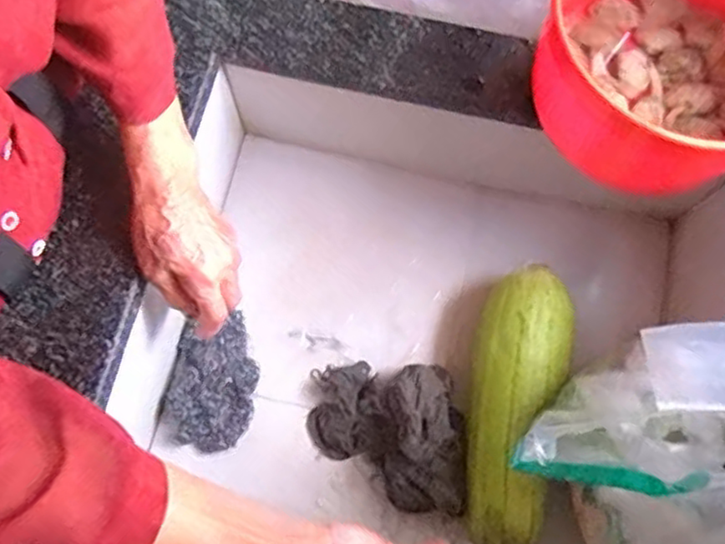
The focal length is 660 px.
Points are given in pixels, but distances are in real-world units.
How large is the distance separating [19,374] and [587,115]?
1.326 feet

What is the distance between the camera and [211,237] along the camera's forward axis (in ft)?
1.64

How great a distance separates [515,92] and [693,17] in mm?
159

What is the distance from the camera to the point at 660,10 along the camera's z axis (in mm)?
564

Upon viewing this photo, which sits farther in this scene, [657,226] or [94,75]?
[657,226]

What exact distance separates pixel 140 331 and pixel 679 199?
53.5 centimetres

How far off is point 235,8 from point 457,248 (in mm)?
328

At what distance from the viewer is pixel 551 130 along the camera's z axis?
530 millimetres

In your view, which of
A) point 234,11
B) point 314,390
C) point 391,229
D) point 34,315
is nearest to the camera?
point 34,315

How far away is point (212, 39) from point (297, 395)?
13.35 inches

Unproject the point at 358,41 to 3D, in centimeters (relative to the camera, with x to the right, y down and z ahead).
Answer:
(-0.3, -20.0, 57.5)

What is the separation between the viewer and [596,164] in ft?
1.64

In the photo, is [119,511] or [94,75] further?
[94,75]

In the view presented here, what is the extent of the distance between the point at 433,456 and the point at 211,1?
45.1 centimetres

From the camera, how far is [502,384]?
0.60m

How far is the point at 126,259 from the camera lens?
511 millimetres

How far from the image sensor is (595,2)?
57.2 centimetres

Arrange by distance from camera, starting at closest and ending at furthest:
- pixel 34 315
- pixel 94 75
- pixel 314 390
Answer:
pixel 94 75 → pixel 34 315 → pixel 314 390

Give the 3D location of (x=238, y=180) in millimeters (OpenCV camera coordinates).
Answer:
(-134, -99, 720)

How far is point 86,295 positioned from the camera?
1.633 feet

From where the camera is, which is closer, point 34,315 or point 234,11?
point 34,315

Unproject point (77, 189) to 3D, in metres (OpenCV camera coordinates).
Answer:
(-0.221, -0.064, 0.515)

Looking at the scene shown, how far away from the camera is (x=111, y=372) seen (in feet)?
1.59
